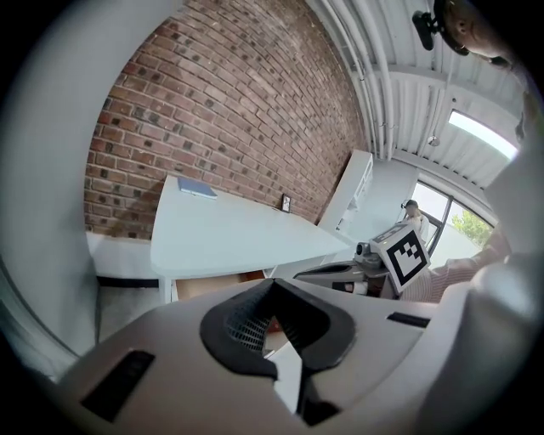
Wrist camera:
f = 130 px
Q1. So how far away from us is pixel (281, 205) in this picture? Reply in plain English.
A1. 1073 millimeters, roughly.

Q2. Pick the farther one: pixel (274, 231) or the drawer seen at (216, 285). Reply in plain English.
A2. That's pixel (274, 231).

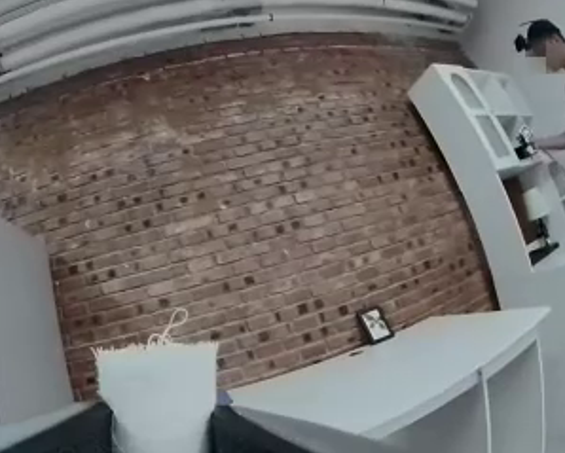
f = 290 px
Q3. So how far away from us is pixel (59, 332) in this picture? Reply in plain English.
A3. 787 millimeters, roughly.

Q4. Pick the farther one: pixel (4, 361) or pixel (385, 271). Reply in plain English.
A4. That's pixel (385, 271).

